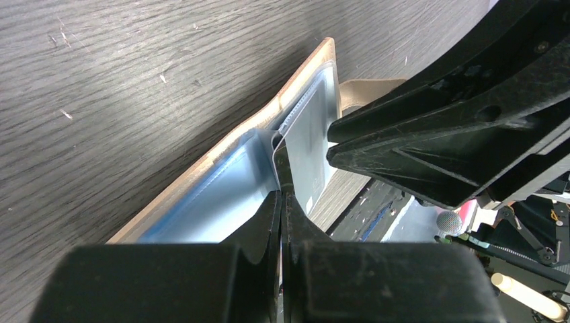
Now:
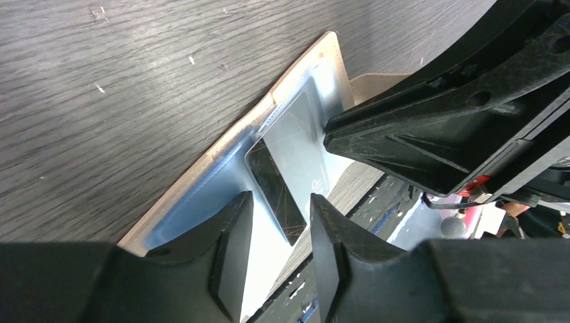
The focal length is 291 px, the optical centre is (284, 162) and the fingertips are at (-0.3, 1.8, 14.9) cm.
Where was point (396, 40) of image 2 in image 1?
[378, 42]
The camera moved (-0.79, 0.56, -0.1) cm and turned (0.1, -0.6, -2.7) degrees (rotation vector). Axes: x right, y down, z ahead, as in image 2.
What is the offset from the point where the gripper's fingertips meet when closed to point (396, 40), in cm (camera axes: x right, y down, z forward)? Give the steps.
Same point in image 1: (378, 42)
Lens distortion: small
Without the rotation = (378, 42) rotated by (-0.1, 0.6, 2.7) degrees = (387, 47)
Parallax in x = 387 - 396 = -9 px, too small to triangulate
Depth: about 23.3 cm
Right of the camera = (x - centre x) * depth / focal length = (396 - 284) * 23.3 / 291 = 9.0 cm
Down from the camera = (y - centre y) * depth / focal length = (40 - 162) * 23.3 / 291 = -9.8 cm
From the fingertips = (right, down, depth) - fingertips = (9.0, -9.8, 23.3) - (-0.3, 1.8, 14.9) = (9.3, -11.6, 8.4) cm
Between the fingers? no
